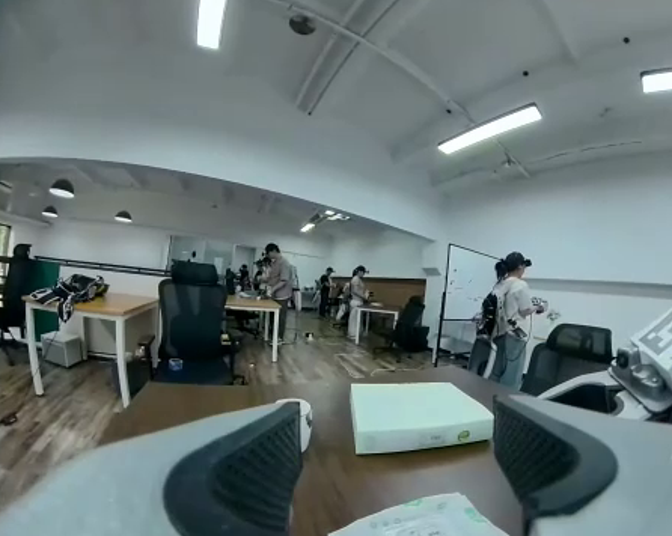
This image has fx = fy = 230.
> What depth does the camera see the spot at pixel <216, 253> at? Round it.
Around 536 cm.
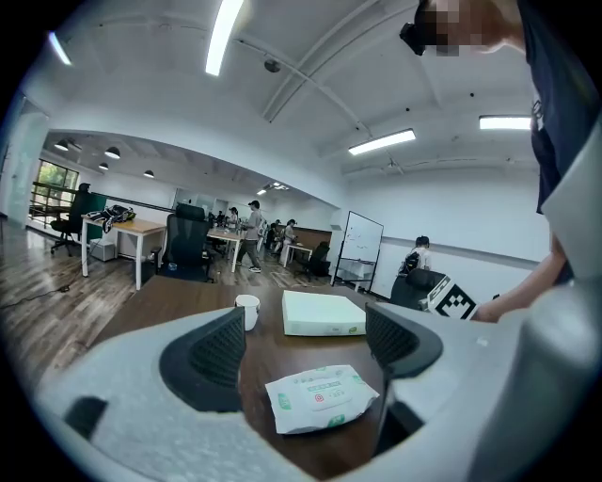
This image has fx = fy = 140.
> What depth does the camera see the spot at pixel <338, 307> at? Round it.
Around 55 cm.
